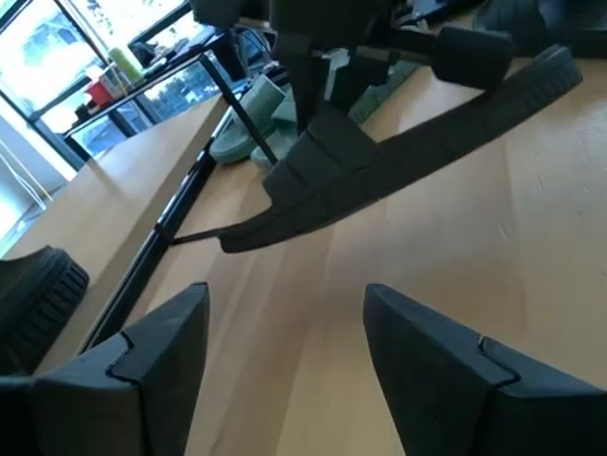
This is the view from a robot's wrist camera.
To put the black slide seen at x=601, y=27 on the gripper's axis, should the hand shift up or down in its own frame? Shift up.
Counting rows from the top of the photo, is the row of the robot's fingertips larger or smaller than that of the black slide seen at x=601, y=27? The row number is larger for the robot's fingertips.
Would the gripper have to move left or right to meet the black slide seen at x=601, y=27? Easy: right.
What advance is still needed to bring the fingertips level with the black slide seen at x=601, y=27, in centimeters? Roughly 27.2cm.
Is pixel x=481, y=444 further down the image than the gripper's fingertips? Yes.
